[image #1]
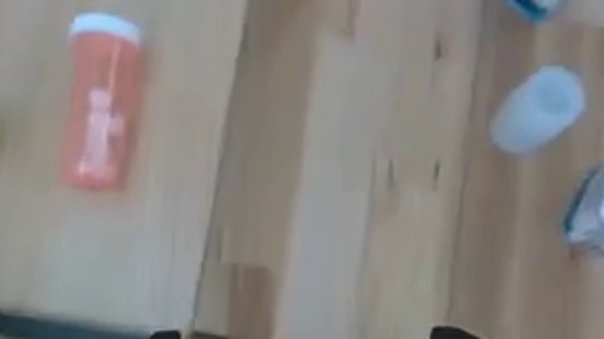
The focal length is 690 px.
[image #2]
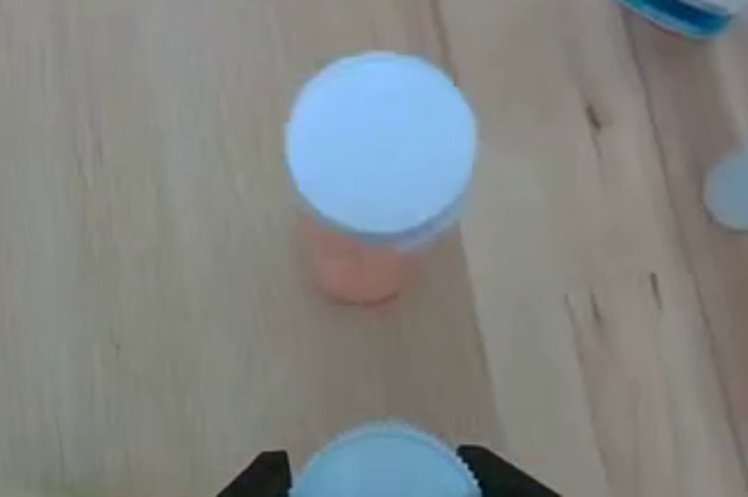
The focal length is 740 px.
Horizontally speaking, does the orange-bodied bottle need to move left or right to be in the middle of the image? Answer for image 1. right
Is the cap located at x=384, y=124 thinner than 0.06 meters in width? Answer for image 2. yep
